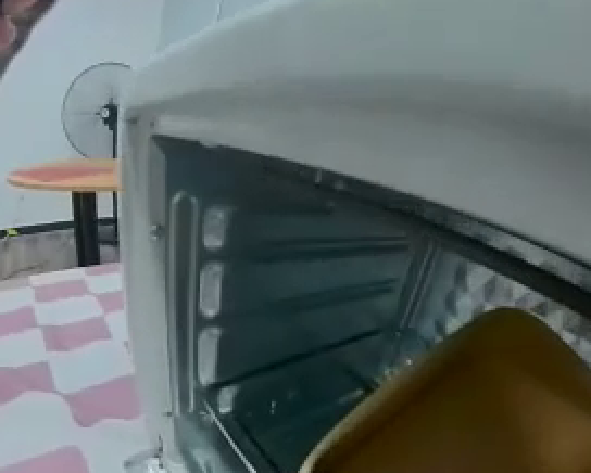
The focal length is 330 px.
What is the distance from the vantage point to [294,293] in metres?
0.210

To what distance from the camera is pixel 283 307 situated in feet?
0.682

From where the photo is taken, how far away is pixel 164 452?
0.605 feet

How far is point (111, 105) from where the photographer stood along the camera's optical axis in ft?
7.956

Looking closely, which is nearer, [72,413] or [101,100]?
[72,413]

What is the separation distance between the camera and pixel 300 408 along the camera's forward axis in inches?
9.65

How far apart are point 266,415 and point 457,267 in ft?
0.682

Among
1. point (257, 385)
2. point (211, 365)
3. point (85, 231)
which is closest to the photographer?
point (211, 365)

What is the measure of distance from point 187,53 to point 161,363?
0.493 ft

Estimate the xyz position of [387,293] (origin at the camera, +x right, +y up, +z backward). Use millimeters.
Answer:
(81, -48, -275)

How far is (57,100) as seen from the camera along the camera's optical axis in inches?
91.33

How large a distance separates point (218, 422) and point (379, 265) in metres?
0.168

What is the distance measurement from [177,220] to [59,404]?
24.9 centimetres

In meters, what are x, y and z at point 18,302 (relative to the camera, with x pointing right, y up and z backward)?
(-0.398, -0.073, -0.385)

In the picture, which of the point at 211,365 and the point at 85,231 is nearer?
the point at 211,365

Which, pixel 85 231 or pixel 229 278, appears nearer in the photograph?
pixel 229 278

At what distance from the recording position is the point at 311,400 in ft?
0.823

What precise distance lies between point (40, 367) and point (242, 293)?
0.281 metres

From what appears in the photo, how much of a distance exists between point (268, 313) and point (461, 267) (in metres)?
0.180

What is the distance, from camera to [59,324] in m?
0.360

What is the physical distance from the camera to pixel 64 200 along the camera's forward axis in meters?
2.414

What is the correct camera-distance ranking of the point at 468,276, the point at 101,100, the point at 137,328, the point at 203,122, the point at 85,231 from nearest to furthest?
the point at 203,122 < the point at 137,328 < the point at 468,276 < the point at 85,231 < the point at 101,100

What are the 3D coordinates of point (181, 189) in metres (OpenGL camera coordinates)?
(-0.051, 0.022, -0.147)
